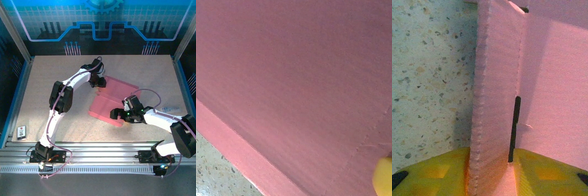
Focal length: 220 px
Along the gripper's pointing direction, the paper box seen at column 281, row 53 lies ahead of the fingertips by 1.5 inches.
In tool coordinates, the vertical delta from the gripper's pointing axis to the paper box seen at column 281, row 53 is 1.5 inches up.
